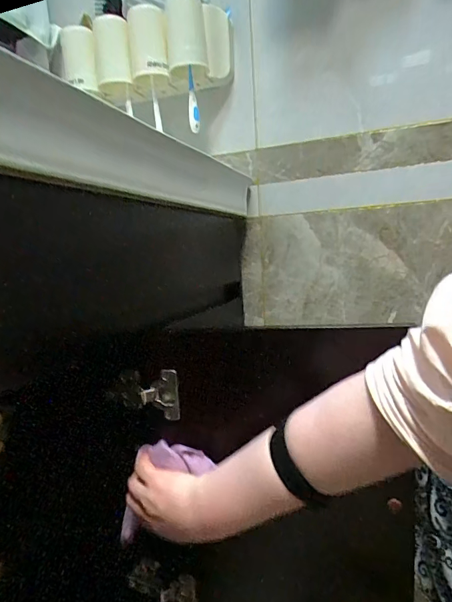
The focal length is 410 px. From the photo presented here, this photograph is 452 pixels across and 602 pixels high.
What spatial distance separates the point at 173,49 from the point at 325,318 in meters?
0.565

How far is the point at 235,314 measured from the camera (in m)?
0.764

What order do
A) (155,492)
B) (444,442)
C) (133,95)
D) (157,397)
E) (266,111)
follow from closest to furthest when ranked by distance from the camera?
1. (444,442)
2. (155,492)
3. (157,397)
4. (133,95)
5. (266,111)

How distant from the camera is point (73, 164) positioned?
34.9 centimetres

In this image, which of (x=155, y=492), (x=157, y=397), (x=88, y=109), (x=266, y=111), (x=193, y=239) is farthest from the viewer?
(x=266, y=111)

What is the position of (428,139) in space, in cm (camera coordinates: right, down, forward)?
(32.3, -25.6, 66.8)

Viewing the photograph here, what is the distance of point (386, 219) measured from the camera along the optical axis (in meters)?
0.709

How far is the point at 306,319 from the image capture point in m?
0.780

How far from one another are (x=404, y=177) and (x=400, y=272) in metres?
0.161

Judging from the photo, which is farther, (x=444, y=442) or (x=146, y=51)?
(x=146, y=51)

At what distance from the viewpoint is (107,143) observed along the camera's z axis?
1.241 ft

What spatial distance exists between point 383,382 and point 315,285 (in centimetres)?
49.2

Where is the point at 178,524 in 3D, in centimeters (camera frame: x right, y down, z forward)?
(-4.8, 23.0, 41.1)

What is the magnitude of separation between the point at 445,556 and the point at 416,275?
419mm

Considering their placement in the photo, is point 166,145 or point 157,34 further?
point 157,34

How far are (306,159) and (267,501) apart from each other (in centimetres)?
59.6

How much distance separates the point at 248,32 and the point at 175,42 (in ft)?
0.519

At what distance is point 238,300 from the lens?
2.590ft

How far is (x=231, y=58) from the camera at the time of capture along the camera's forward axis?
0.806 m

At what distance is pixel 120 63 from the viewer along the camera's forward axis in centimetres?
75.8

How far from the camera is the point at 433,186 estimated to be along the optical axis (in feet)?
2.288

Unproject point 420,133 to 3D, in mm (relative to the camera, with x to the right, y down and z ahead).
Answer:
(311, -268, 671)
